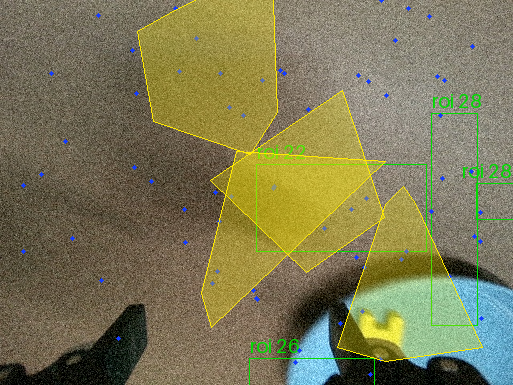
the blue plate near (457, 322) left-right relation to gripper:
Right.
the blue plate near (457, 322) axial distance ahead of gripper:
0.06 metres.
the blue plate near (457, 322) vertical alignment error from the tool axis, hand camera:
0.04 metres down.
